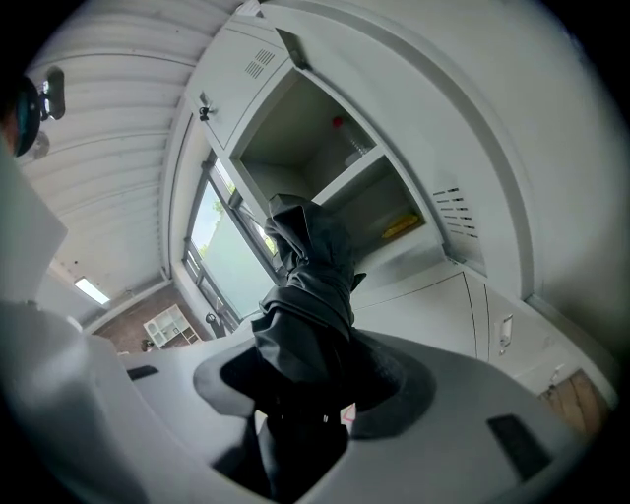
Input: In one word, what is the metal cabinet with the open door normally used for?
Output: Storage
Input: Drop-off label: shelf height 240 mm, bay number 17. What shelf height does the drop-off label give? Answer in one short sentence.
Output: The label gives a shelf height of 240 mm.
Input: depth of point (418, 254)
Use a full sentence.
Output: The z-distance from the camera to point (418, 254) is 258 millimetres.
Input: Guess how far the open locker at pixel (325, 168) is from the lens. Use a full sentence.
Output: Relative to the camera, the open locker at pixel (325, 168) sits at a depth of 545 millimetres.
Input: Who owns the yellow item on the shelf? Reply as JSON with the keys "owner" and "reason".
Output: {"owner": null, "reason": "The photo can't show who owns it."}
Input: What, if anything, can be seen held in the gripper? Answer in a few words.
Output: Nothing that can be seen.
